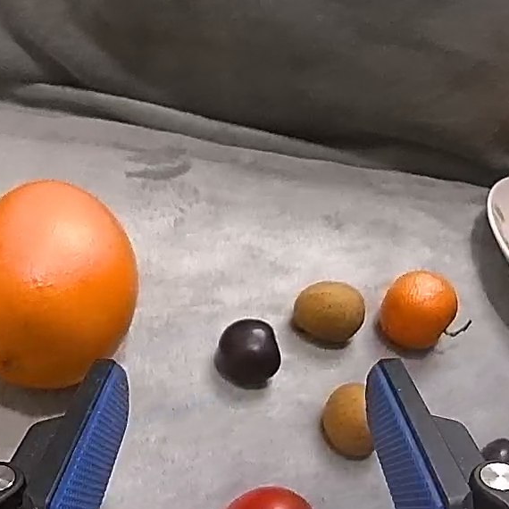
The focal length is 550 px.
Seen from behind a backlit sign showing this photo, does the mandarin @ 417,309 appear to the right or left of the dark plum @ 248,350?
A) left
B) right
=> A) left
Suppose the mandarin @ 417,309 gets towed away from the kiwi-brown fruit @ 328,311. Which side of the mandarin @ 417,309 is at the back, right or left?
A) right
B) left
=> B) left
